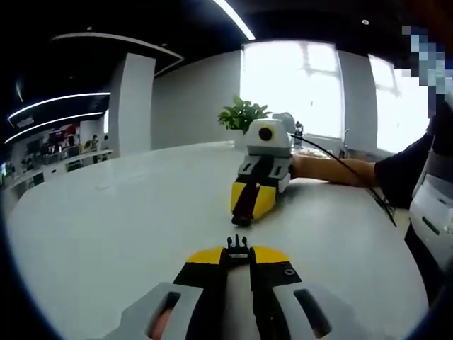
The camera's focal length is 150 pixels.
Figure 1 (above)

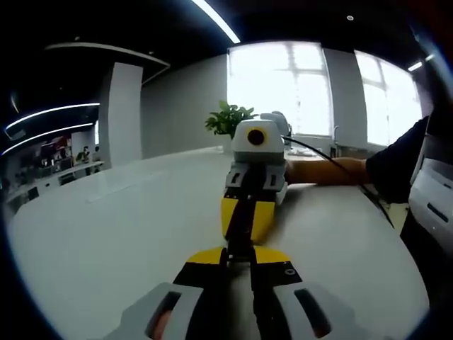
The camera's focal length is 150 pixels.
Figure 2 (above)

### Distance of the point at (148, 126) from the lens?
3.40 meters, roughly.

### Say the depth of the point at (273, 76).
The camera is 2.09 meters from the point at (273, 76).

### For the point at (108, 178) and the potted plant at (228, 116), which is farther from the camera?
The farther one is the potted plant at (228, 116).

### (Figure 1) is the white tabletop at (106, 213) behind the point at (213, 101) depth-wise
Nope.

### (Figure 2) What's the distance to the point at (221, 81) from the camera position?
About 2.40 meters from the camera.

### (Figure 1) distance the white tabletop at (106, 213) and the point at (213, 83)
Roughly 3.09 meters.

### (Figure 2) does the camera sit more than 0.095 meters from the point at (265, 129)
Yep.

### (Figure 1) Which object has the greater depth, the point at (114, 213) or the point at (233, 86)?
The more distant is the point at (233, 86).

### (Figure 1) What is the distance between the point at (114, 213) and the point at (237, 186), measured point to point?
About 0.20 meters.

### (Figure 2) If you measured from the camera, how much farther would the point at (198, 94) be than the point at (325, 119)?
By about 0.65 meters.

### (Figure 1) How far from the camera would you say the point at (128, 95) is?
It's roughly 2.15 meters from the lens.

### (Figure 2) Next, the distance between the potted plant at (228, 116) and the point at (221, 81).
Roughly 2.03 meters in a straight line.

